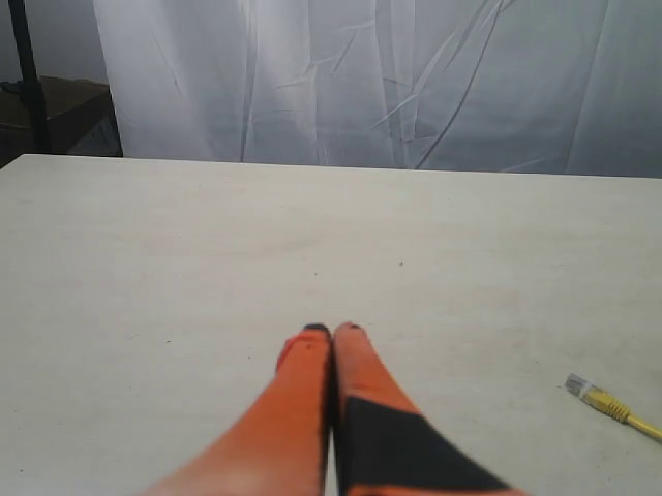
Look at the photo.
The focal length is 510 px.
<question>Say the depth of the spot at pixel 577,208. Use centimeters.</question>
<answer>60 centimeters.</answer>
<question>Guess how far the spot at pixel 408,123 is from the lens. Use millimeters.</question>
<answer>It's 801 millimeters away.</answer>
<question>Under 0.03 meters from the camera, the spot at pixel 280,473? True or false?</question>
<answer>False</answer>
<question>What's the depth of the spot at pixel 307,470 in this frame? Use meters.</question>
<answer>About 0.06 meters from the camera.</answer>
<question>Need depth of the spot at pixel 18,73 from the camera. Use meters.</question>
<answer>Around 0.80 meters.</answer>
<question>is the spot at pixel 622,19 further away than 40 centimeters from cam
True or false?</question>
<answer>True</answer>
